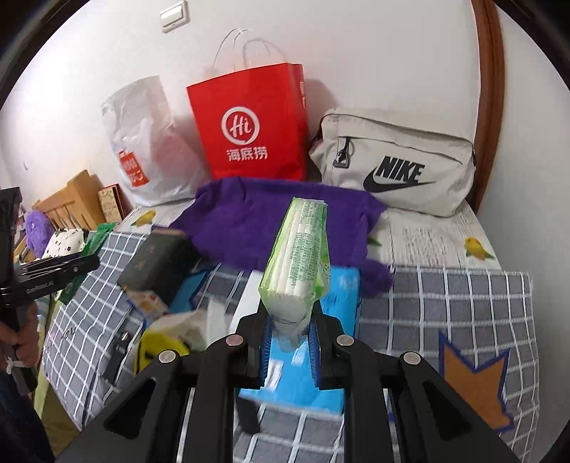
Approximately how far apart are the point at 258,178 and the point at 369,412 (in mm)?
467

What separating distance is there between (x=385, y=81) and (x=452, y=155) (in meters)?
0.234

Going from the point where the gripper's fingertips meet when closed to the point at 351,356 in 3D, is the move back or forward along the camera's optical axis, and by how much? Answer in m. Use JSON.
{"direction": "back", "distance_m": 0.062}

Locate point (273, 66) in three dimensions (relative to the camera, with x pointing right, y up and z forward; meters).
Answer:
(-0.029, 0.318, 0.303)

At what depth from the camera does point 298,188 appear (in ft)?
1.420

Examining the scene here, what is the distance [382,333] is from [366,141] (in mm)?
326

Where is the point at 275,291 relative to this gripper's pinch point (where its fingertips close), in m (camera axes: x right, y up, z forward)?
(-0.007, 0.015, -0.037)

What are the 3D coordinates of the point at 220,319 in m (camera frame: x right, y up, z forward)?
(-0.075, -0.084, 0.221)

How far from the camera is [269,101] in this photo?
351 mm

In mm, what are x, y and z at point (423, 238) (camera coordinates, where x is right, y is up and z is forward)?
(235, 7, 333)

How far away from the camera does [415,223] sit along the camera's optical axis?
361 millimetres

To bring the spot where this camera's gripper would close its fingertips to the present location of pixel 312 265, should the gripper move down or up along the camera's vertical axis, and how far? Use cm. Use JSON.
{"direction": "up", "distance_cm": 2.6}

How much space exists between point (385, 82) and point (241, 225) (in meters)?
0.467

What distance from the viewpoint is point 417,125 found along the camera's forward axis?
0.325 metres

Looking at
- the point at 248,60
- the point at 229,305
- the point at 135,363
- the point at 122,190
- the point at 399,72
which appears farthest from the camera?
the point at 122,190

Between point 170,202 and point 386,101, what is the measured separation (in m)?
0.606

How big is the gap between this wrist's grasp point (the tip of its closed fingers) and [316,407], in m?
0.098

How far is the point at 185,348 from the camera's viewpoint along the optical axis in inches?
7.61

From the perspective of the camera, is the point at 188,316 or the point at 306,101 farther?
the point at 306,101

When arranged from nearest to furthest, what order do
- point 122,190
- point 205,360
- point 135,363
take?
point 205,360 → point 135,363 → point 122,190

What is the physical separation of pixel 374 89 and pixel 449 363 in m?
0.550

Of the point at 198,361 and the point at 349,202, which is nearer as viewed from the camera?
the point at 198,361

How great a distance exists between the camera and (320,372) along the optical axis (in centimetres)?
6.6

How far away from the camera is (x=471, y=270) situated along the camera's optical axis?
0.246 metres

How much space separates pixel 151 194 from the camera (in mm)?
467

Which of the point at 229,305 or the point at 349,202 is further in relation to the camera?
the point at 349,202

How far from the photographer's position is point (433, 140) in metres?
0.325
